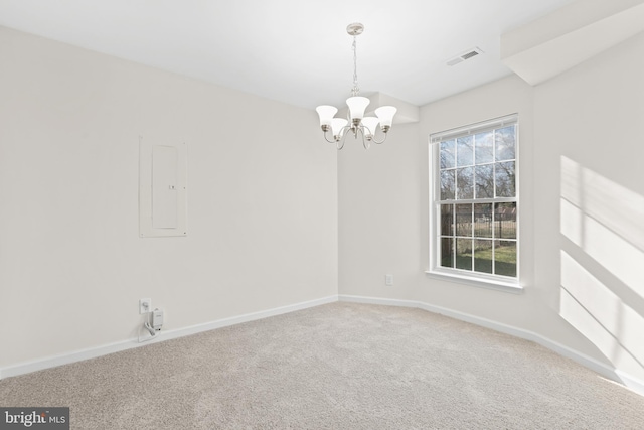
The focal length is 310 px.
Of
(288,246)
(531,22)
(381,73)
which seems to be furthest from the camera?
(288,246)

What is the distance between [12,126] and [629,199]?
430cm

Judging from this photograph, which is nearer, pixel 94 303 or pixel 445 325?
pixel 94 303

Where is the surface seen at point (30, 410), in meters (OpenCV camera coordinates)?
(-1.71, 1.15, 1.83)

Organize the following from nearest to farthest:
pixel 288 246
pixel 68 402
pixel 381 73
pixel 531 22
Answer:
pixel 68 402 → pixel 531 22 → pixel 381 73 → pixel 288 246

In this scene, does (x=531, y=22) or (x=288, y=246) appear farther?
(x=288, y=246)

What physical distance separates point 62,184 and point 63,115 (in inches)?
21.3

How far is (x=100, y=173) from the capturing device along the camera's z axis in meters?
2.58

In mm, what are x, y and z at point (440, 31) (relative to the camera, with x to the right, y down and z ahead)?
(893, -1383, 2350)

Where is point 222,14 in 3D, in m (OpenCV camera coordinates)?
(-0.68, -1.37, 2.14)

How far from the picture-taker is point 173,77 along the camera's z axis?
2.95 m

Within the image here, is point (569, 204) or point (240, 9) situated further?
point (569, 204)

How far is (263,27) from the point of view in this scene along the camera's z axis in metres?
2.29

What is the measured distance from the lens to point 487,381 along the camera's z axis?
2.12 metres

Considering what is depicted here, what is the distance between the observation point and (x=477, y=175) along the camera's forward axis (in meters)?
3.39

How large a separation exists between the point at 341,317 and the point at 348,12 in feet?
9.43

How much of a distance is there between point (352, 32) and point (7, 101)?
8.36 ft

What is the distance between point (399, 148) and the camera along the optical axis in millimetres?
3896

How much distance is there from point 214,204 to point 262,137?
0.95 m

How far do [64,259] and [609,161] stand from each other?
4.09 metres

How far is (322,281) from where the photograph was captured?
13.3 feet

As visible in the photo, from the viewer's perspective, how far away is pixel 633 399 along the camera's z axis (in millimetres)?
1925

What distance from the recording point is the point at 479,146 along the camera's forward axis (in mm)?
3375
